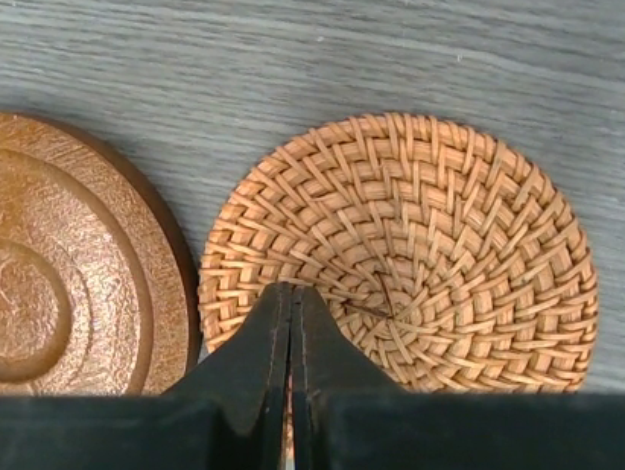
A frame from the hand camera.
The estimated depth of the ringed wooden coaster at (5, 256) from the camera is 15.9 cm.
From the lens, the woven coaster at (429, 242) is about 14.5 cm away.
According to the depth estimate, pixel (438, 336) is 14.9 cm from the camera.
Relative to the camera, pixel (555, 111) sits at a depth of 14.2 cm.
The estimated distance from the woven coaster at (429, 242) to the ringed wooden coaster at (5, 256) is 11.2 cm.
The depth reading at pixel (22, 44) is 15.6 cm.
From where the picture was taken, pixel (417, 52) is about 14.4 cm away.
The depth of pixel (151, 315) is 15.5 cm.
